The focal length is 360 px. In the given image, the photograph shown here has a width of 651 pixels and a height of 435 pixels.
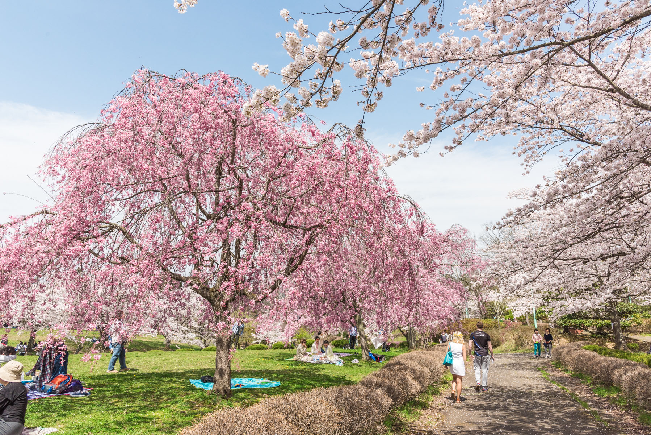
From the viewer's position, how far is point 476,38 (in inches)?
190

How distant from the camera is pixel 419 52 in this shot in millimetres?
5262

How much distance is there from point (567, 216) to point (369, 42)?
20.7 feet

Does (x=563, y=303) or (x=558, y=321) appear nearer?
(x=563, y=303)

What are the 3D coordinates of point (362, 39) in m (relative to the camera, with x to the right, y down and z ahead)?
(0.42, -2.02, 4.07)

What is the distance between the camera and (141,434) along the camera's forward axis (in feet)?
18.8

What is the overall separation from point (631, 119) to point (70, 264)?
11.0 metres

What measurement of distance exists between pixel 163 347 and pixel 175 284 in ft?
77.6

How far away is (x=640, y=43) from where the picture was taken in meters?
6.72

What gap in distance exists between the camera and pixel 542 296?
2233 centimetres

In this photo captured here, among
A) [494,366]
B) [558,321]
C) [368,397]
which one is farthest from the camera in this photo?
[558,321]

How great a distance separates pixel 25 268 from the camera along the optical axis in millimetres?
6164

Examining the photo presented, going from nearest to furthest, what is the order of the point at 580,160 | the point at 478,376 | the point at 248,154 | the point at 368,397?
the point at 368,397, the point at 580,160, the point at 248,154, the point at 478,376

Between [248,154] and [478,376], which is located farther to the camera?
[478,376]

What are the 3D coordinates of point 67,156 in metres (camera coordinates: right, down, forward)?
(-5.12, -1.20, 7.11)

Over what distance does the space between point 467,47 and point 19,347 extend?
25.3m

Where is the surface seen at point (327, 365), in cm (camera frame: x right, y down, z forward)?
(10, 649, 1575)

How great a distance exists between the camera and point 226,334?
755 centimetres

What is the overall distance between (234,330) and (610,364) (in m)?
10.6

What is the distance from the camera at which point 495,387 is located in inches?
421

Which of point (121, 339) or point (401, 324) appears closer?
point (121, 339)

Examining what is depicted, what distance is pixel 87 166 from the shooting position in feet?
22.1

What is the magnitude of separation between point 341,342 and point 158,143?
2493cm
